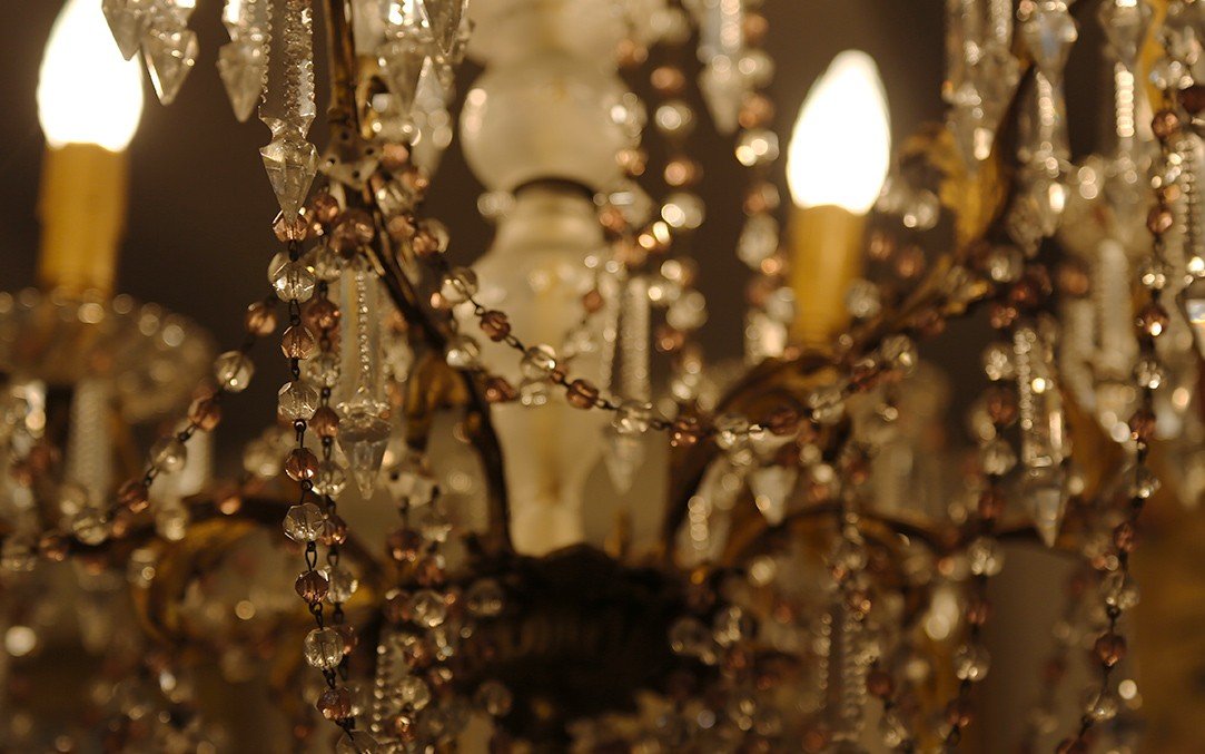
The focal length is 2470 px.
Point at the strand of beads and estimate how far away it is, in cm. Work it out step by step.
Location: (305, 472)
Edges: (284, 222), (345, 747)
Apparent size = √((345 - 284)² + (747 - 222)²) = 529 px
Real size ≈ 14.8 cm
Depth = focal length × real size / apparent size = 2470 × 14.8 / 529 = 69.1 cm
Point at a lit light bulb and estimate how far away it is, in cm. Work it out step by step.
Location: (841, 138)
Edges: (829, 204), (857, 51)
Apparent size = √((857 - 829)² + (204 - 51)²) = 156 px
Real size ≈ 6.2 cm
Depth = focal length × real size / apparent size = 2470 × 6.2 / 156 = 98.2 cm
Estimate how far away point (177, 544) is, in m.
0.823
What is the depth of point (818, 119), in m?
0.993
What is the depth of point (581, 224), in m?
0.872
